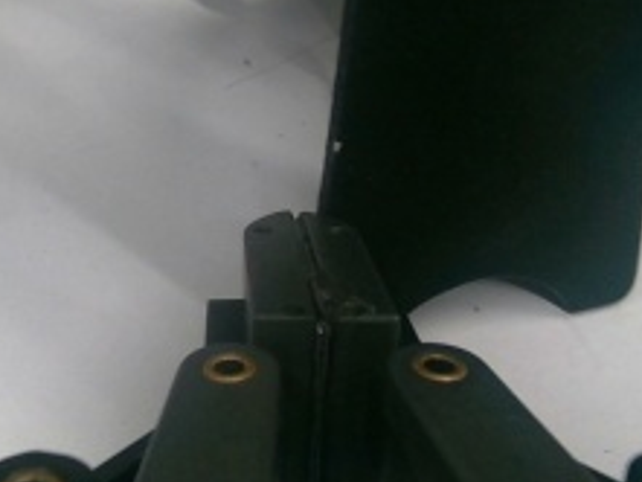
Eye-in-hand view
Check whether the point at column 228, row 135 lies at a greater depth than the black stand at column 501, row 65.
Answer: Yes.
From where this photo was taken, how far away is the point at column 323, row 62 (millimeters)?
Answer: The depth is 167 mm.
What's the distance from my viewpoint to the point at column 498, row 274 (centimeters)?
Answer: Approximately 13.1 cm.
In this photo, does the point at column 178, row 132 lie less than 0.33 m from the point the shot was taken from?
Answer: Yes.
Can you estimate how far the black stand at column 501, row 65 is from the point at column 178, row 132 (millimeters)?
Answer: Close to 72 mm.
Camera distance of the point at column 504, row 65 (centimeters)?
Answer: It's roughly 11.7 cm from the lens.
